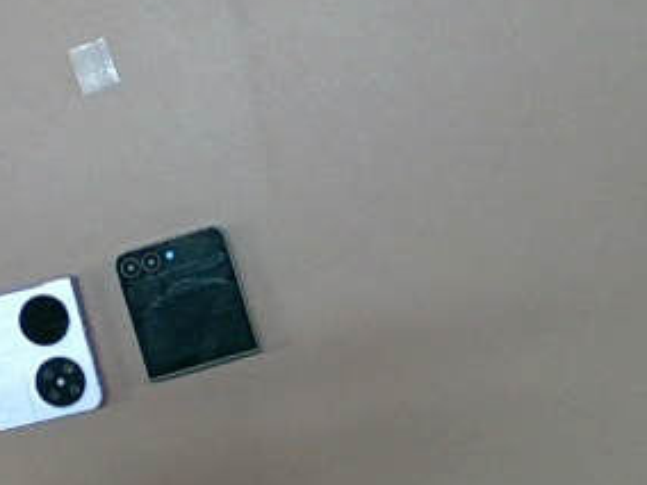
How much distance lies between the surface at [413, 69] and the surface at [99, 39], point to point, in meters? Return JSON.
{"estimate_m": 0.193}
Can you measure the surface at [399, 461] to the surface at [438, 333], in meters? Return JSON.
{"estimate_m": 0.083}
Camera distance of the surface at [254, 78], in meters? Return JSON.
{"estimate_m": 0.540}
